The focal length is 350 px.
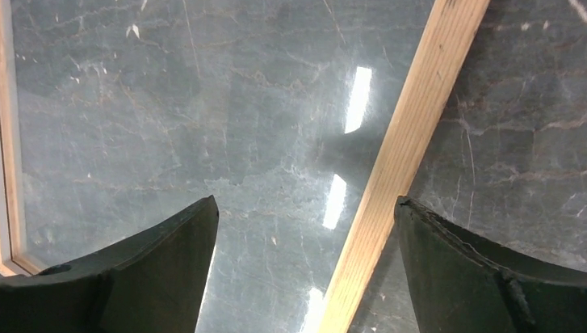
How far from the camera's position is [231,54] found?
0.199 metres

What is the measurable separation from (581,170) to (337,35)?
0.403ft

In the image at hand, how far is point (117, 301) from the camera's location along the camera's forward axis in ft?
0.241

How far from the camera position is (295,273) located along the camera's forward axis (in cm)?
22.1

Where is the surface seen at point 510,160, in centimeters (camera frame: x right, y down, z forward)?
(9.7, -0.3, 15.0)

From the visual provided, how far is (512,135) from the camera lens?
0.148m

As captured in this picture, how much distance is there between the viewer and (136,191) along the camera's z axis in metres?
0.266

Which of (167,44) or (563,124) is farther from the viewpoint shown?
(167,44)

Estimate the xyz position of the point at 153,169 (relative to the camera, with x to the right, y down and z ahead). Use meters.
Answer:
(-0.099, 0.002, 0.251)

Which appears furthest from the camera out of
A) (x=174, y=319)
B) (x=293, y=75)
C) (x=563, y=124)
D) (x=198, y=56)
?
(x=198, y=56)

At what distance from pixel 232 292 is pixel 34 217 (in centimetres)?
22.5

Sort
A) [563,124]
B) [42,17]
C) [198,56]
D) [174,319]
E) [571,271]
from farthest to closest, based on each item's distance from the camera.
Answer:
[42,17], [198,56], [563,124], [174,319], [571,271]

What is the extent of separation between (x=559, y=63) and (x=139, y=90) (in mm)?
233

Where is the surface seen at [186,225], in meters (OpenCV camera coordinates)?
(-0.034, 0.019, 0.112)

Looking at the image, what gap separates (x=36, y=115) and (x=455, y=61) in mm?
318

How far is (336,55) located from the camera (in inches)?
6.78

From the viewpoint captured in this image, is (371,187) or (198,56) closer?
(371,187)

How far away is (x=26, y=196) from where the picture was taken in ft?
1.100

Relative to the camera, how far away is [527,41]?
0.136 metres

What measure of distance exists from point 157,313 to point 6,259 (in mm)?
361

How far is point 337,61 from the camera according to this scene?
0.567ft

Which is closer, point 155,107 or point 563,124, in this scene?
point 563,124

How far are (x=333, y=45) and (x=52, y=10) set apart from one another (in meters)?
0.212
